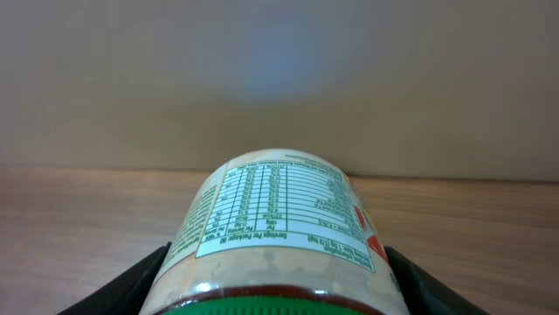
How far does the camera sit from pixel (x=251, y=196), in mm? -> 81 millimeters
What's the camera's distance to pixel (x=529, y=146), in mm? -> 240 millimeters
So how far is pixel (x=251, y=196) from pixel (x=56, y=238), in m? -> 0.459 meters
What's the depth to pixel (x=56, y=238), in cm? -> 40.3 centimeters
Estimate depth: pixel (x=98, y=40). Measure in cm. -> 24.8 centimeters
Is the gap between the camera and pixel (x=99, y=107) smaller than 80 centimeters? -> yep
